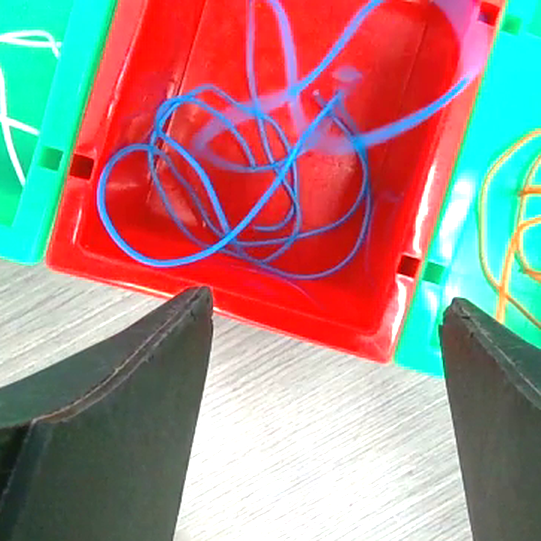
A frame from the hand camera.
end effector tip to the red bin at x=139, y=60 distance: 10.9 cm
